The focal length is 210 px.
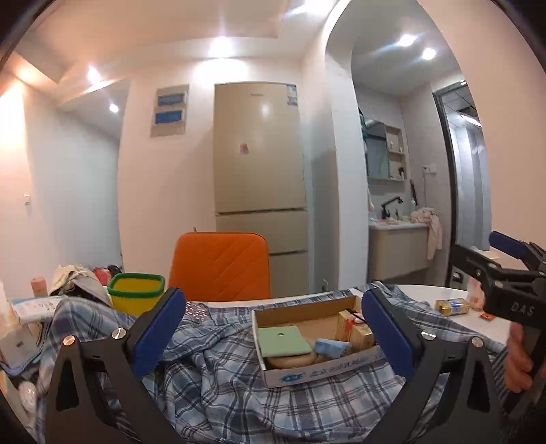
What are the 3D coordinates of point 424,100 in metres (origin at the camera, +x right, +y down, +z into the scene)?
(1.609, -1.337, 1.458)

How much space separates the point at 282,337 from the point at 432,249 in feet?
6.016

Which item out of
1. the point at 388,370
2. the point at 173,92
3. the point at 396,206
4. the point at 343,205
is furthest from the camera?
the point at 396,206

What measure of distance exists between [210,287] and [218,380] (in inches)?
16.44

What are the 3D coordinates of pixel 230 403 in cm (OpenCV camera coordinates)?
(-5.0, 21.2, 18.4)

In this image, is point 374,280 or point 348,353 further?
point 374,280

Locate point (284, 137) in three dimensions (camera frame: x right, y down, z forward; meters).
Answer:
(0.075, -0.530, 1.147)

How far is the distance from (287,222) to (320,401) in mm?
1022

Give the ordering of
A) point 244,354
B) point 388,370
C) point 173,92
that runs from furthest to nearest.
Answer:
1. point 173,92
2. point 244,354
3. point 388,370

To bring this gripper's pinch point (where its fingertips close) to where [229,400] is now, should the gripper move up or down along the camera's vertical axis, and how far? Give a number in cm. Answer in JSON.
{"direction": "down", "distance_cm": 17.7}

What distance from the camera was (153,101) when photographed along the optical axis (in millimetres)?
1409

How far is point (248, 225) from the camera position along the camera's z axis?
3.772 ft

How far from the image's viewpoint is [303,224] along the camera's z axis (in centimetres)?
120.8

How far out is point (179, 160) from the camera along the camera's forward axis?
4.970 ft

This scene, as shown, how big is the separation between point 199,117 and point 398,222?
6.287 ft

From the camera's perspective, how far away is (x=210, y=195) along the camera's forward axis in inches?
62.39

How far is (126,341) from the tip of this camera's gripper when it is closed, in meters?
0.092

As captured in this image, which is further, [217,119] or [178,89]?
[178,89]

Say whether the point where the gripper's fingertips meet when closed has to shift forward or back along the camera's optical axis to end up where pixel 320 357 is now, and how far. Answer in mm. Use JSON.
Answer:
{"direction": "forward", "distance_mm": 127}

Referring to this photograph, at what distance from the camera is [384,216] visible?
182.2cm

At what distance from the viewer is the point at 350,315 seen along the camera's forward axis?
0.333 m

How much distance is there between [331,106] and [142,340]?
156.7cm

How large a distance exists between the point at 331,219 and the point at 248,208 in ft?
2.056

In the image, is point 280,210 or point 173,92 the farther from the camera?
point 173,92

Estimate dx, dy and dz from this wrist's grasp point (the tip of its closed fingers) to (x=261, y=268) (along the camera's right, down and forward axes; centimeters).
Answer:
(-3.1, 8.1, 46.0)

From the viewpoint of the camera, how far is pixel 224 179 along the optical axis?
110.6 cm

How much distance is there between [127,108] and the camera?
1.362 metres
